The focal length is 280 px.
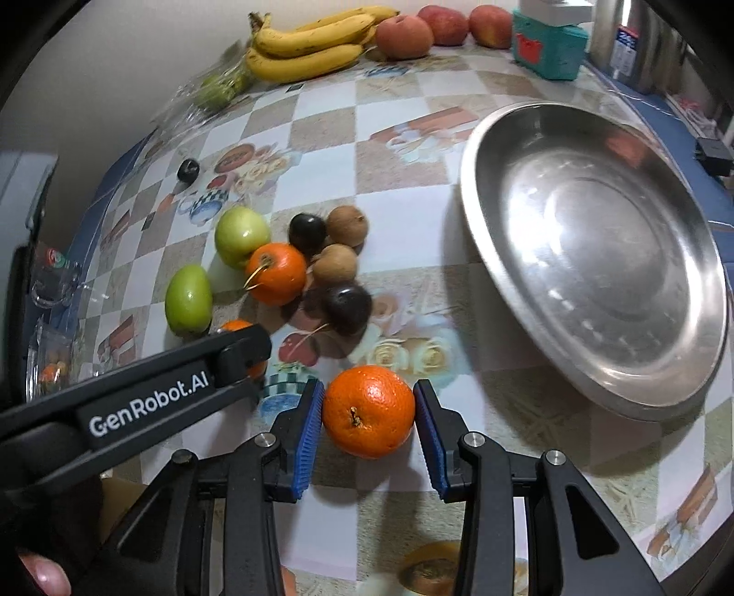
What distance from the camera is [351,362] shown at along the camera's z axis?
15.3 centimetres

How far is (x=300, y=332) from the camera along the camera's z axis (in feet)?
0.542

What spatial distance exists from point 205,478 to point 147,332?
0.692ft

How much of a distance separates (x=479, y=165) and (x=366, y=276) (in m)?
0.097

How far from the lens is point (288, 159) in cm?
21.6

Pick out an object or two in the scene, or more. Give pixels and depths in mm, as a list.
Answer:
- orange (368, 411): 99 mm
- dish (486, 151): 144 mm

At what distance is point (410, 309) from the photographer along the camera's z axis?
15.4cm

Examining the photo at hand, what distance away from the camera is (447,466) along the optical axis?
0.068 m

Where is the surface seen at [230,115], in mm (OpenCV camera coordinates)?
(-183, -271, 278)

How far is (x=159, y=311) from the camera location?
203 mm

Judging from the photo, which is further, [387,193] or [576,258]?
[387,193]

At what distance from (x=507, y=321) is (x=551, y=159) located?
0.471 feet

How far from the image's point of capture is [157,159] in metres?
0.304

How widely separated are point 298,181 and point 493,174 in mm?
147

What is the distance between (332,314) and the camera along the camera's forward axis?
0.467 feet

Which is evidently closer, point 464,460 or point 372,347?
point 464,460

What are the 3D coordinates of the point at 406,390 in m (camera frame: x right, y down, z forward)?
(0.017, 0.030, 0.109)

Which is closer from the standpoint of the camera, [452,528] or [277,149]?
[452,528]
